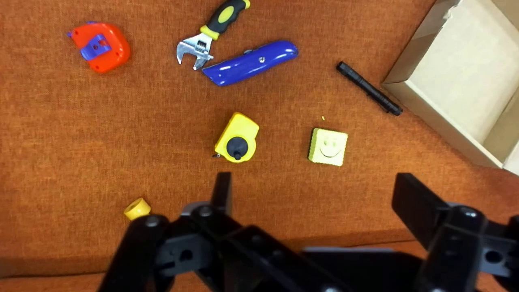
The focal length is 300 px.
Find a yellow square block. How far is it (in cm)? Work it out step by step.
Pixel: (328, 147)
Endpoints: (310, 144), (345, 150)
Size in the image = sqrt((345 - 310)^2 + (150 - 144)^2) = 36 px
True size: about 5.4 cm
Distance = focal length * true size / size in the image = 300 * 5.4 / 36 = 45.0 cm
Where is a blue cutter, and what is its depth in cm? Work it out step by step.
Pixel: (251, 63)
Endpoints: (210, 79), (295, 46)
Size in the image = sqrt((295 - 210)^2 + (79 - 46)^2) = 91 px
True size: about 12.9 cm
Distance = focal length * true size / size in the image = 300 * 12.9 / 91 = 42.5 cm
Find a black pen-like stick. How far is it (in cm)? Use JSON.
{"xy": [369, 88], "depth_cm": 45.6}
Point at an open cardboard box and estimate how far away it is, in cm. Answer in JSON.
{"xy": [435, 106], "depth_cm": 43.3}
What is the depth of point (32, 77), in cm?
36.7
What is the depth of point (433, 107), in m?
0.433
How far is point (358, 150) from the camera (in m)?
0.480
